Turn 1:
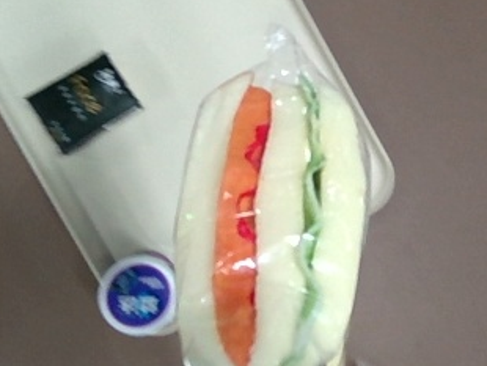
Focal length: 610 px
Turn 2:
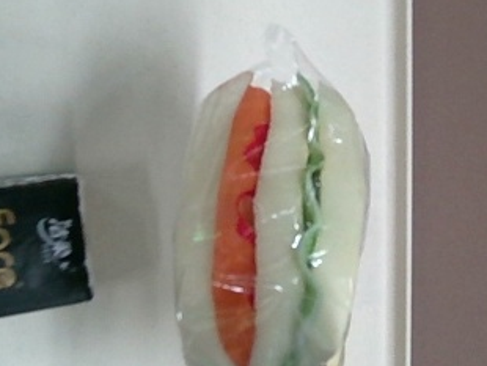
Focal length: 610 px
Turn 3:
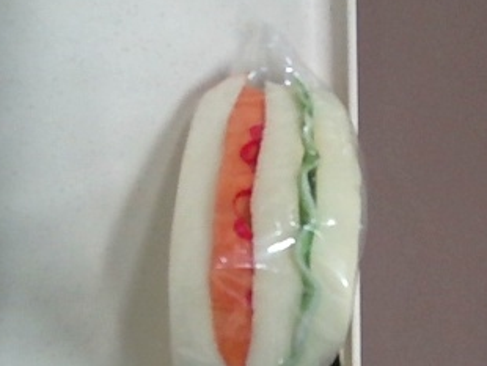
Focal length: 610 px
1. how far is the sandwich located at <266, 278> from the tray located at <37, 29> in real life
4.0 inches
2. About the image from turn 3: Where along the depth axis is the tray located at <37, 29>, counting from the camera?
7.0 inches
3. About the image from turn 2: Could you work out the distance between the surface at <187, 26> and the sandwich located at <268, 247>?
6.7 inches
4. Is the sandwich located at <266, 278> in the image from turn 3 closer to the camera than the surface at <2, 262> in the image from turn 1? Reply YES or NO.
YES
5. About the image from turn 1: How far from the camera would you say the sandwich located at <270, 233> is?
5.4 inches
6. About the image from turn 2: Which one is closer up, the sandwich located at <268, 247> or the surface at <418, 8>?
the sandwich located at <268, 247>
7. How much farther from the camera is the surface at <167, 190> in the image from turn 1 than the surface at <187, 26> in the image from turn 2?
9.4 inches
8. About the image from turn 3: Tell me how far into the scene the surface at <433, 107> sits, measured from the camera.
8.9 inches
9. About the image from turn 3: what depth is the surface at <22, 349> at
7.3 inches
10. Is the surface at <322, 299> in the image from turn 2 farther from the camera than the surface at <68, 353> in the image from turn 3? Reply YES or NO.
NO
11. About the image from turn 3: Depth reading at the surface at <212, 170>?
5.9 inches
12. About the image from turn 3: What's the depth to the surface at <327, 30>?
8.2 inches
